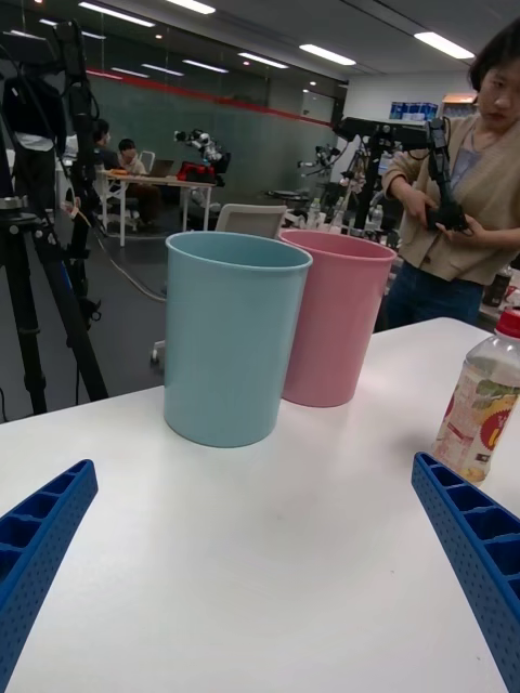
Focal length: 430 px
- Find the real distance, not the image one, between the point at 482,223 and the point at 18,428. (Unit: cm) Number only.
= 123.5
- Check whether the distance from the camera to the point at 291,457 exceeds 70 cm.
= no
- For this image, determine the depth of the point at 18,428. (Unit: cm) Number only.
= 43.3
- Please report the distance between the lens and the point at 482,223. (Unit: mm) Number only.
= 1189
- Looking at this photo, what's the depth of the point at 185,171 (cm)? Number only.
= 428.0
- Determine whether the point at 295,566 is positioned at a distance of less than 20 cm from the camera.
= no
